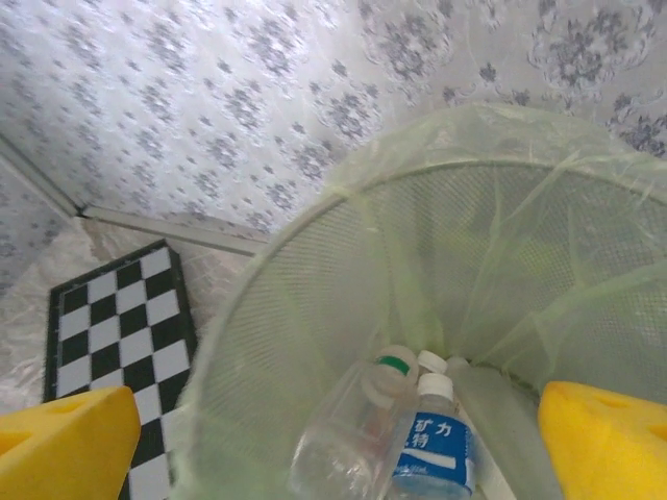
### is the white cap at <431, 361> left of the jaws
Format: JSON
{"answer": false}

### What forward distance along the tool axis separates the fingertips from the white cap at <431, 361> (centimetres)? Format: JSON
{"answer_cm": 23.7}

